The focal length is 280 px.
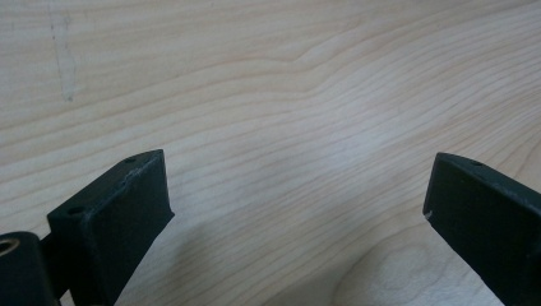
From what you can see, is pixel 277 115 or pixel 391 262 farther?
pixel 277 115

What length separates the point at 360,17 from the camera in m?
0.190

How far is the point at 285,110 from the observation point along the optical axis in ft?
0.474

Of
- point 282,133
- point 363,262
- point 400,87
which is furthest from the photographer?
point 400,87

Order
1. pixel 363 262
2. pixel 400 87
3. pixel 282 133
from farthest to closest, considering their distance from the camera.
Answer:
pixel 400 87, pixel 282 133, pixel 363 262

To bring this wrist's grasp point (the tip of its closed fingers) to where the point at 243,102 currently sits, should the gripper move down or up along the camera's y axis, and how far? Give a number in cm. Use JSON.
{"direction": "up", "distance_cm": 3.4}

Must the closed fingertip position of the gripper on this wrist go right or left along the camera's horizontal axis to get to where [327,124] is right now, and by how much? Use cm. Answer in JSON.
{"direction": "right", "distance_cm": 1.9}

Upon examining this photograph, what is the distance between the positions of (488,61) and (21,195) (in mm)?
259

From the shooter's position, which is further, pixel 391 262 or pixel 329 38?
pixel 329 38

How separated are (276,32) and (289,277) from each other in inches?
5.66

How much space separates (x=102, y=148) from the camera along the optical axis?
0.418ft

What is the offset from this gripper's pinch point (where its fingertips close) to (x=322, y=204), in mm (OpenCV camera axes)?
(13, 15, 6)

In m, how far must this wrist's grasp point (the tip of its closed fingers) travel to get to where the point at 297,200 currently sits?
0.014

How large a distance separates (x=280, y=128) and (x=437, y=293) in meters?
0.094

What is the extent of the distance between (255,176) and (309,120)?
0.042m

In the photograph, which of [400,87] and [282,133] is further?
[400,87]

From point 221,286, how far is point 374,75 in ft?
0.448

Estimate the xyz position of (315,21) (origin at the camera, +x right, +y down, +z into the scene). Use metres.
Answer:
(0.030, -0.089, 0.185)

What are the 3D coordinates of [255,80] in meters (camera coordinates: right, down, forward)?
(-0.008, -0.040, 0.154)

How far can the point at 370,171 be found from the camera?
12.9 centimetres

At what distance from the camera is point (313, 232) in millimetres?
113

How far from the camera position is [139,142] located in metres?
0.130

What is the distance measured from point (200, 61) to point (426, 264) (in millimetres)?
150

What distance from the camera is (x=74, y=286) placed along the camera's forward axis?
0.197 feet

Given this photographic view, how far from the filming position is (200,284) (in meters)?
0.101

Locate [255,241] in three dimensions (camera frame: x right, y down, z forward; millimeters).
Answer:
(-6, 35, 110)

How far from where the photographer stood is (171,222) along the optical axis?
0.367 ft
